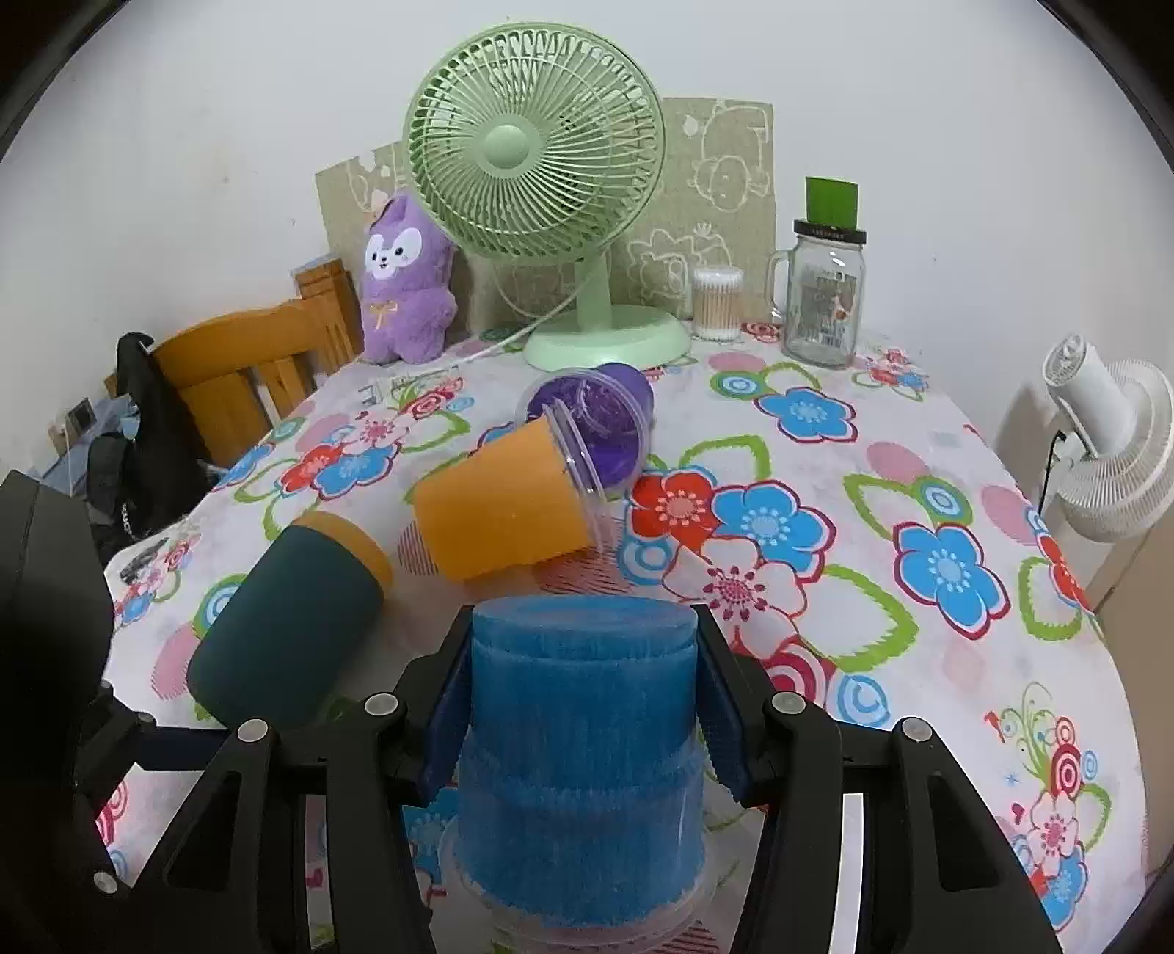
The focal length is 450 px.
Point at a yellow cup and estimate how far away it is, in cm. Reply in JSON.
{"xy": [523, 501], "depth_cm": 19.3}
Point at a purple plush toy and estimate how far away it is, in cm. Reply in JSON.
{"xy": [409, 306], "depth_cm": 46.4}
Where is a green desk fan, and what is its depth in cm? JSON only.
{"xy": [536, 130], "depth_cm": 24.0}
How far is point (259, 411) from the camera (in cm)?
71.0
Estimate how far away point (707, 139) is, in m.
0.380
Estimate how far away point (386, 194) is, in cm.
46.2
